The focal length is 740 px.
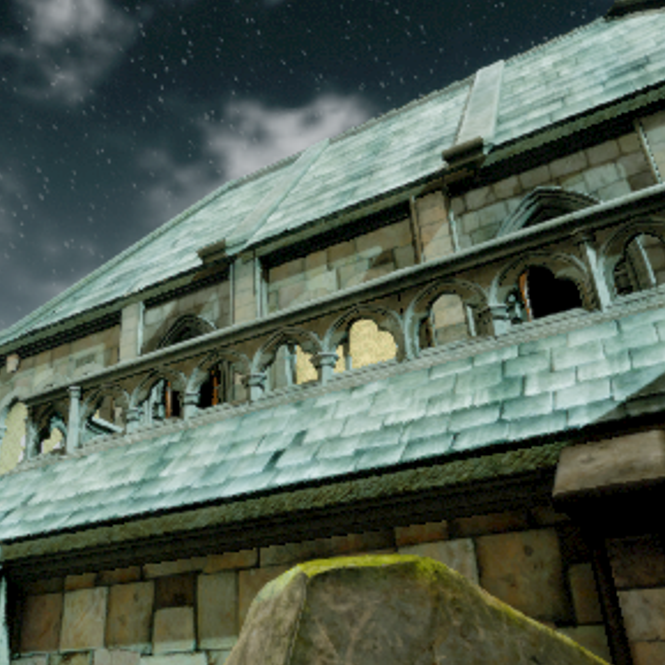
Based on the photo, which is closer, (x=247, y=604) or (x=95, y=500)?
(x=247, y=604)

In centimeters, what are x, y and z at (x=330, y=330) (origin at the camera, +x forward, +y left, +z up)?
(872, 8, 2)

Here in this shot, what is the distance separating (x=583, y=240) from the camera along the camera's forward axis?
25.3 ft

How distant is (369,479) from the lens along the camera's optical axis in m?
6.37

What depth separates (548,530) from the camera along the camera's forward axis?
233 inches

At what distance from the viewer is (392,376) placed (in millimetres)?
7881

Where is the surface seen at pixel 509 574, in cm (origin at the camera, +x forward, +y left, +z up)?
(591, -131, -186)

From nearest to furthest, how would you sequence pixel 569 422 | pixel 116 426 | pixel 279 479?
pixel 569 422 < pixel 279 479 < pixel 116 426

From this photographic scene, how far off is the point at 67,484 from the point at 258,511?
349 centimetres

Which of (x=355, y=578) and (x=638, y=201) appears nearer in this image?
(x=355, y=578)

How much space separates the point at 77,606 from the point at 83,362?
284 inches

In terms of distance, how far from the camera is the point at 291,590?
4015mm

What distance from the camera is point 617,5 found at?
16.3 meters

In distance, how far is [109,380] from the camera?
10.1 m

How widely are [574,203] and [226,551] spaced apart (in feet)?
22.1

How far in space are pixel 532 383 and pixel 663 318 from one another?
4.01ft

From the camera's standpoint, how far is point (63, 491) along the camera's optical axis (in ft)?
28.9

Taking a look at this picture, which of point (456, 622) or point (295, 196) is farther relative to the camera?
point (295, 196)

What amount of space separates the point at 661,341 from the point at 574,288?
16.8 m

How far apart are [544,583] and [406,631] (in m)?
2.34

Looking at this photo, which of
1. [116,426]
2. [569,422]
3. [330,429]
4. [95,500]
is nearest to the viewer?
[569,422]

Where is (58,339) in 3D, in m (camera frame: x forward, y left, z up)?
(14.68, 5.75, -0.16)

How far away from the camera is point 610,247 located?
764 centimetres
